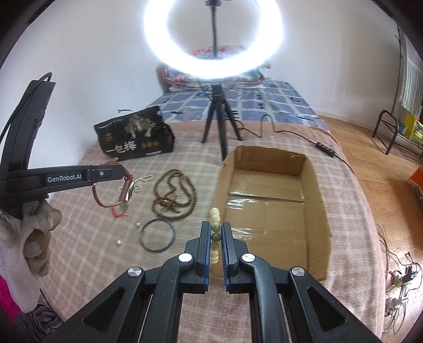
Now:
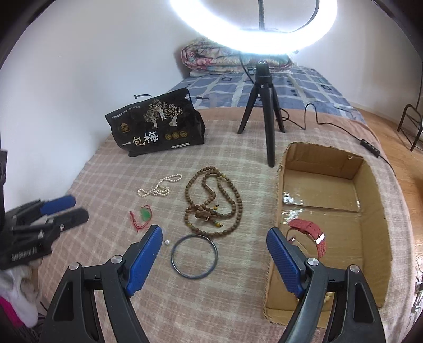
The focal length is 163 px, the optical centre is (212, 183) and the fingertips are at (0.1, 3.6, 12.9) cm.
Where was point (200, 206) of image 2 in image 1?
[164, 198]
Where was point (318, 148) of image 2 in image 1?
[262, 150]
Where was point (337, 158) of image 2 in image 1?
[281, 157]
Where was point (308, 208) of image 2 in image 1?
[252, 197]
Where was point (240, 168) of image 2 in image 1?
[198, 169]
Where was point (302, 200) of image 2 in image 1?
[246, 192]
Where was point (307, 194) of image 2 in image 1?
[252, 187]
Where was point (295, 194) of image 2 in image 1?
[240, 187]
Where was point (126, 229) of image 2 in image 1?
[107, 218]
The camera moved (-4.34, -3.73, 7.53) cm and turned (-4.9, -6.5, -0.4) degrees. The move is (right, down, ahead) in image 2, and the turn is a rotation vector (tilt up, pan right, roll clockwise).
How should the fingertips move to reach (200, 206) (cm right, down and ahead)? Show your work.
Same point in image 1: (164, 198)
Lens distortion: small
Corrected for the turn = (164, 198) rotated by (4.9, 6.5, 0.4) degrees = (184, 184)
Disparity in y = 184 − 206 = -22 px
Pixels from centre = 184 − 183 = 1 px
Depth = (focal length × move down − pixels from centre × move ahead) ÷ disparity = (163 × (-3.73) − 1 × 7.53) ÷ (-22) = (-607.99 − 7.53) ÷ (-22) = -615.52 ÷ (-22) = 28.0 cm
Right of the camera = (x − centre x) × depth ÷ focal length = (200 − 212) × 28.0 ÷ 163 = -2.1 cm
Down from the camera = (y − centre y) × depth ÷ focal length = (206 − 183) × 28.0 ÷ 163 = 4.0 cm
From the fingertips = (right, down, depth) − fingertips = (-2.1, 4.0, 28.0) − (0.1, 3.6, 12.9) = (-2.2, 0.4, 15.1) cm
If I closed now, would that point be between the fingertips? no
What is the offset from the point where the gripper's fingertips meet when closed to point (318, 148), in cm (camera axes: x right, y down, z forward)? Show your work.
Same point in image 1: (262, 150)
Lens distortion: too large to triangulate
Depth ≈ 23.5 cm
Right of the camera ≈ 18.5 cm
Down from the camera ≈ -6.0 cm
From the fingertips = (right, down, depth) − fingertips = (18.5, -6.0, 23.5) − (0.1, 3.6, 12.9) = (18.4, -9.6, 10.6) cm
If I closed now, would that point be between the fingertips? no
